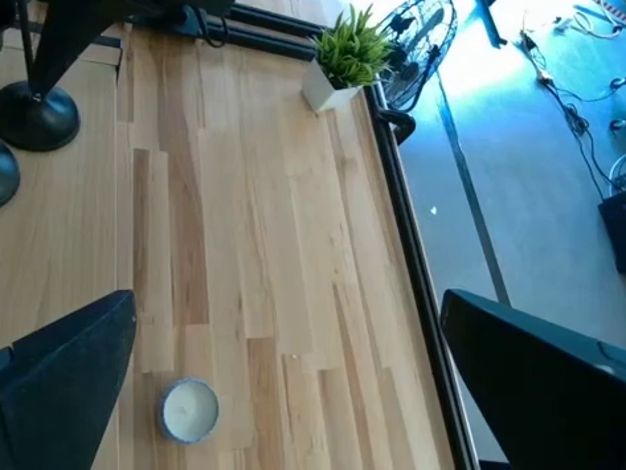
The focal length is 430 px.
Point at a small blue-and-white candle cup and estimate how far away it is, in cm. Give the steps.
Position in the image: (188, 403)
Edges: (163, 397), (216, 423)
Apparent span = sqrt((216 - 163)^2 + (423 - 397)^2) = 59 px
Real span: about 6.2 cm
Distance = focal length * real span / apparent span = 430 * 6.2 / 59 = 45.2 cm
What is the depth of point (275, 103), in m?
0.687
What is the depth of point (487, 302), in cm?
9.6
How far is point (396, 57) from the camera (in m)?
1.760
